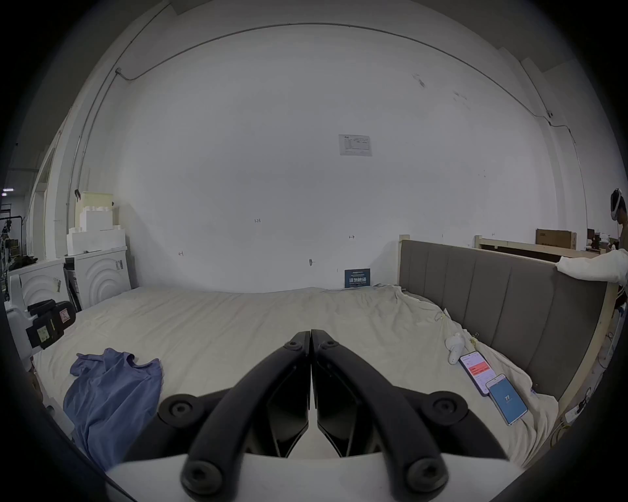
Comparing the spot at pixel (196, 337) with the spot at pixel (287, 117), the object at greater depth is the spot at pixel (287, 117).
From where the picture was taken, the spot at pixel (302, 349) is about 8 cm away.
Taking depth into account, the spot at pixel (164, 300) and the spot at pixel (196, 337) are 57 cm apart.
